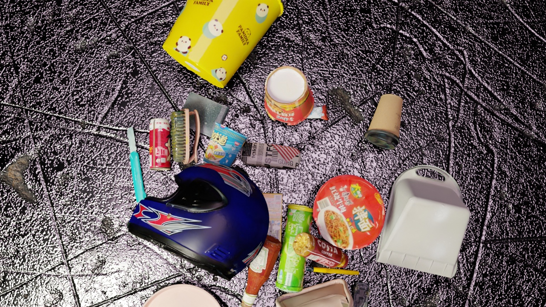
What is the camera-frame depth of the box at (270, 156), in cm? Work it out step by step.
Opposite edges: (240, 152), (300, 158)
Real size across the line of sight ≈ 16.0 cm
Size in the image = sqrt((300 - 240)^2 + (158 - 152)^2) = 60 px
Focal length ≈ 390 px
Depth = focal length * real size / size in the image = 390 * 16.0 / 60 = 104.0 cm
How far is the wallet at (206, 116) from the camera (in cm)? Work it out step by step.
Opposite edges: (183, 106), (222, 123)
Real size across the line of sight ≈ 11.7 cm
Size in the image = sqrt((222 - 183)^2 + (123 - 106)^2) = 43 px
Depth = focal length * real size / size in the image = 390 * 11.7 / 43 = 106.1 cm
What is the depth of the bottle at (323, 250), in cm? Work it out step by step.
Opposite edges: (293, 240), (348, 262)
Real size across the line of sight ≈ 14.7 cm
Size in the image = sqrt((348 - 293)^2 + (262 - 240)^2) = 59 px
Depth = focal length * real size / size in the image = 390 * 14.7 / 59 = 97.2 cm
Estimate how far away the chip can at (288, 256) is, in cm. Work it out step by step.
Opposite edges: (301, 204), (288, 292)
Real size across the line of sight ≈ 23.0 cm
Size in the image = sqrt((301 - 288)^2 + (292 - 204)^2) = 89 px
Depth = focal length * real size / size in the image = 390 * 23.0 / 89 = 100.8 cm
